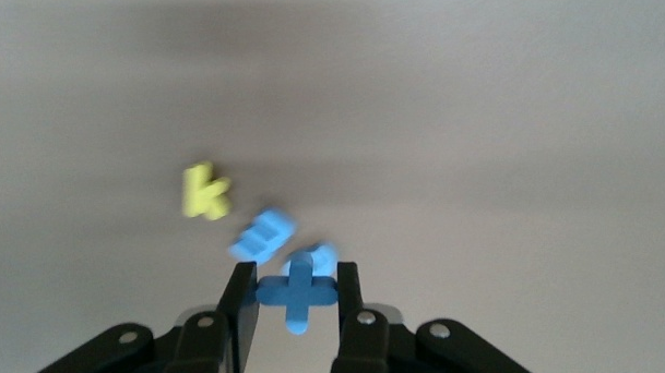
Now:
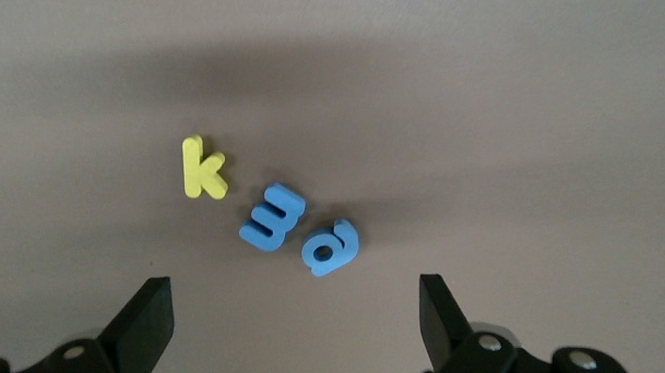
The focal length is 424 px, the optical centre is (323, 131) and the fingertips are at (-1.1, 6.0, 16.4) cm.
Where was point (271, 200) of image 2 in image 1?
[264, 222]
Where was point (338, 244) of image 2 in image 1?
[318, 262]
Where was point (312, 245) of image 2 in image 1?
[295, 263]
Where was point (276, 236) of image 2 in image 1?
[263, 253]
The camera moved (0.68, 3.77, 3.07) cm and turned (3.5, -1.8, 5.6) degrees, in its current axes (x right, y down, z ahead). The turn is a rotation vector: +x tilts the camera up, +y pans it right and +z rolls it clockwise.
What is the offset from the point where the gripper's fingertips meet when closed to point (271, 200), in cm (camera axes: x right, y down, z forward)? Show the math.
Match in image 1: (264, 222)
Lens distortion: small
Without the rotation = (264, 222) rotated by (-3.5, 1.8, -5.6) degrees = (287, 254)
Parallax in y = 254 − 200 = 54 px
Pixels from centre = 254 − 131 = 123 px
Depth = (focal length × move down − pixels from centre × move ahead) ÷ parallax = (424 × 3.77 − 123 × 3.07) ÷ 54 = (1598.48 − 377.61) ÷ 54 = 1220.87 ÷ 54 = 22.6 cm
Right of the camera = (x − centre x) × depth ÷ focal length = (271 − 323) × 22.6 ÷ 424 = -2.8 cm
Down from the camera = (y − centre y) × depth ÷ focal length = (200 − 131) × 22.6 ÷ 424 = 3.7 cm
Offset = (right, down, depth) − fingertips = (-2.8, 3.7, 22.6) − (-1.1, 6.0, 16.4) = (-1.7, -2.3, 6.2) cm
Between the fingers? no
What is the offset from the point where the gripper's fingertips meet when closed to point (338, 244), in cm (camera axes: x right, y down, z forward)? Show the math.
Match in image 1: (318, 262)
Lens distortion: small
Without the rotation = (318, 262) rotated by (-3.5, 1.8, -5.6) degrees = (346, 290)
Parallax in y = 290 − 244 = 46 px
Pixels from centre = 290 − 131 = 159 px
Depth = (focal length × move down − pixels from centre × move ahead) ÷ parallax = (424 × 3.77 − 159 × 3.07) ÷ 46 = (1598.48 − 488.13) ÷ 46 = 1110.35 ÷ 46 = 24.1 cm
Right of the camera = (x − centre x) × depth ÷ focal length = (338 − 323) × 24.1 ÷ 424 = 0.9 cm
Down from the camera = (y − centre y) × depth ÷ focal length = (244 − 131) × 24.1 ÷ 424 = 6.4 cm
Offset = (right, down, depth) − fingertips = (0.9, 6.4, 24.1) − (-1.1, 6.0, 16.4) = (2.0, 0.4, 7.7) cm
Between the fingers? no
